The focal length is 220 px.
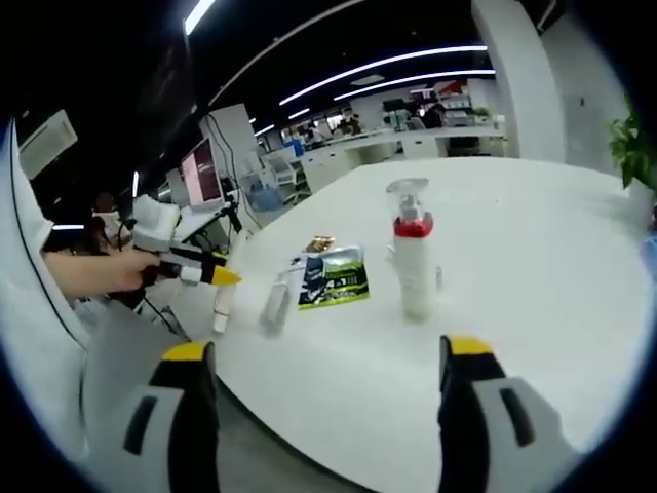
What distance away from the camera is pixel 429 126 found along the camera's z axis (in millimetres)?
2700

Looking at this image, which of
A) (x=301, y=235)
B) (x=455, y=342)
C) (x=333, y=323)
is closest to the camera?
(x=455, y=342)

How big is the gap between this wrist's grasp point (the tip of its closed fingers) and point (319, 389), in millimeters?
129

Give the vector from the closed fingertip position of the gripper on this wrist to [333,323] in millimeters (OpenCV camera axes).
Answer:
(-2, 53, 157)

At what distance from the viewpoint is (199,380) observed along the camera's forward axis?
0.063 meters

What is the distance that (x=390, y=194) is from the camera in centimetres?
20.0

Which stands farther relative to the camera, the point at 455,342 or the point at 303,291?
the point at 303,291

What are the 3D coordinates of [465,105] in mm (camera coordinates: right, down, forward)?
(3429, -3448, 3627)

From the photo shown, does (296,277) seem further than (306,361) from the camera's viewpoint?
Yes

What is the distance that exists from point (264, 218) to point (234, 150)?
6.372 feet

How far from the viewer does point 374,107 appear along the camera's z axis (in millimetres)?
4671

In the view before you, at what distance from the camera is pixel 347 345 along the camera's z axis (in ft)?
0.803

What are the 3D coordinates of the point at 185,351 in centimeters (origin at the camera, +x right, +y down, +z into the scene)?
(-6.8, 5.2, 7.8)

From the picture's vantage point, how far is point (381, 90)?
4.414m

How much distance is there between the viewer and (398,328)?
24.3 centimetres

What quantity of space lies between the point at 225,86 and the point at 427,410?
448.9cm

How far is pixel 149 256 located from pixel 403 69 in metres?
6.118

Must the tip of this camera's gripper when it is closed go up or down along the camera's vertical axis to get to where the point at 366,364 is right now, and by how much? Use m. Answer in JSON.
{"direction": "down", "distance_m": 0.079}

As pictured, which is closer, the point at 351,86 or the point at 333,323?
the point at 333,323

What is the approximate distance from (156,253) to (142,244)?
2.6cm

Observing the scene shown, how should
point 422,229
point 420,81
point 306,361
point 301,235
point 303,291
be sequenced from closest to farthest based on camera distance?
1. point 422,229
2. point 306,361
3. point 303,291
4. point 301,235
5. point 420,81

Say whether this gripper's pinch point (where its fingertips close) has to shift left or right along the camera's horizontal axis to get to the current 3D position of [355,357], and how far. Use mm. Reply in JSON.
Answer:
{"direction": "right", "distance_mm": 23}

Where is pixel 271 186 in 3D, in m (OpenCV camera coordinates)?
(-0.962, -1.029, 3.599)

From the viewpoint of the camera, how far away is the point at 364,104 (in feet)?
15.450

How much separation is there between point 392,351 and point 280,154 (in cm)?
360.9

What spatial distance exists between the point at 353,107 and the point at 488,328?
6.024 m

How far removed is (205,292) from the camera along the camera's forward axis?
0.469 metres
